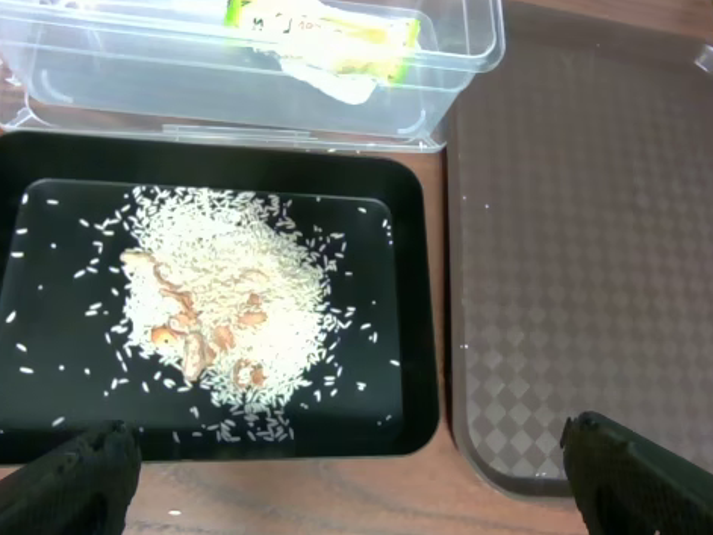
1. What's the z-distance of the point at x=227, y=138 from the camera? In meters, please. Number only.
0.352
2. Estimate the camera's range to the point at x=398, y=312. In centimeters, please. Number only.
33.4
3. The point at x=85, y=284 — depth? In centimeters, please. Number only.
29.9
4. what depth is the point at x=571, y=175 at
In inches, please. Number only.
15.9
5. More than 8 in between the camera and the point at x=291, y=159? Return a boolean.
True
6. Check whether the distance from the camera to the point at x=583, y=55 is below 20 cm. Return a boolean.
False
